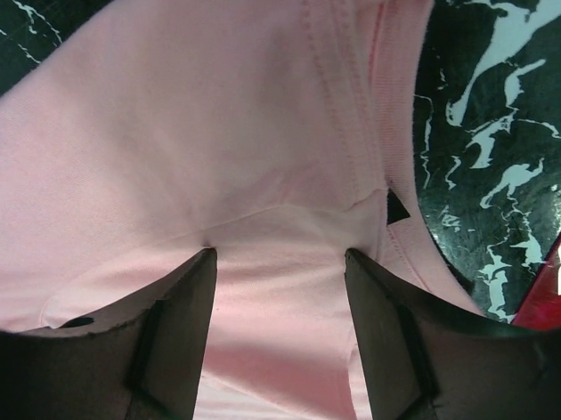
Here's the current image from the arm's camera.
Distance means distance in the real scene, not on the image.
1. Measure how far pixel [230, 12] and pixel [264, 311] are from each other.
129 mm
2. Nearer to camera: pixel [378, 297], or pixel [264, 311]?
pixel [378, 297]
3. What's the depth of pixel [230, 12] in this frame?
96 mm
